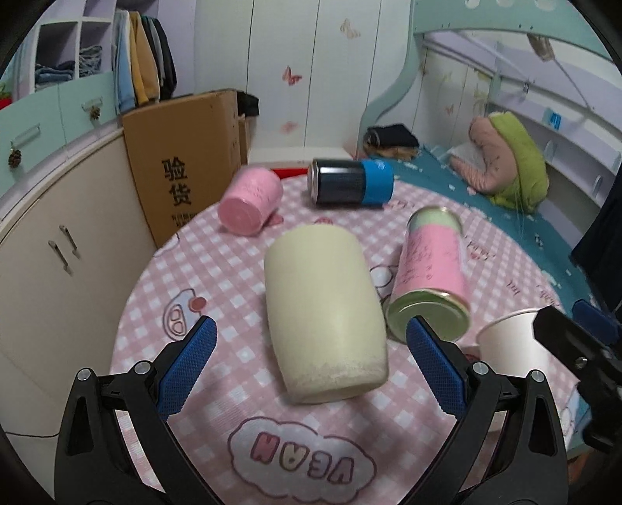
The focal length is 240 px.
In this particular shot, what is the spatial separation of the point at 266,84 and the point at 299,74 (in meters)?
0.21

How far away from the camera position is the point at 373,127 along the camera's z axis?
135.7cm

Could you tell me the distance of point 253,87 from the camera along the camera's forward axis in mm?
1197

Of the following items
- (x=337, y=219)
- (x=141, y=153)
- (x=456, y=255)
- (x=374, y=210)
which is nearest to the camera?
(x=456, y=255)

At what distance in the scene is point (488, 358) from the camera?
0.13m

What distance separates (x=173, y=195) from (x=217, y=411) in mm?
963

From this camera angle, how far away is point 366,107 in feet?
4.55

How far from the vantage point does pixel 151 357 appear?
14.9 centimetres

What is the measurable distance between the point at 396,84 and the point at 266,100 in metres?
0.88

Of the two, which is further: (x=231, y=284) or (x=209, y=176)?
(x=209, y=176)

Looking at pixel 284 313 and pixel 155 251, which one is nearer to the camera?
pixel 284 313

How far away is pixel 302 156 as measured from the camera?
136.1cm

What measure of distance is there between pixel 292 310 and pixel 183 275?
0.15 meters

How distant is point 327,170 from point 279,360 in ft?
0.77

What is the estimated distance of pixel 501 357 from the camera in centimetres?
11.9

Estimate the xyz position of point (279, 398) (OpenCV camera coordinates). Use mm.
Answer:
(-22, 103, 142)

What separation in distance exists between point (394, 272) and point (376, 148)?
1.32 m

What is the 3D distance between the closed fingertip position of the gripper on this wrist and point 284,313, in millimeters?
16

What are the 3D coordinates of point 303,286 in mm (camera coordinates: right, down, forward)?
(-5, 21, 136)

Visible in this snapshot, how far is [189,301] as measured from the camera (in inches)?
7.80

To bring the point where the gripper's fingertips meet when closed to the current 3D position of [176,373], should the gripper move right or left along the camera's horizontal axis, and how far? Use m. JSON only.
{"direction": "left", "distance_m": 0.050}

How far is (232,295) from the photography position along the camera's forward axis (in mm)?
208

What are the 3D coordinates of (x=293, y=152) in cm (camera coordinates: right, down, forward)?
(-11.4, -60.7, 140.2)

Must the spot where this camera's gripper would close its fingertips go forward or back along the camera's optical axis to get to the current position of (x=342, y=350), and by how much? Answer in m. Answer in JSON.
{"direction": "back", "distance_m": 0.019}

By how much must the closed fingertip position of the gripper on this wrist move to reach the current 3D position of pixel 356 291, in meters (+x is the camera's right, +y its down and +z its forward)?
(0.027, -0.010, 0.006)

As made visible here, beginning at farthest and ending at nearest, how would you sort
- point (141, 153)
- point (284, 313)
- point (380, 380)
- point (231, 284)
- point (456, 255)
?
point (141, 153) > point (231, 284) > point (456, 255) > point (284, 313) > point (380, 380)

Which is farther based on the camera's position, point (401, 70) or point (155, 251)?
point (401, 70)
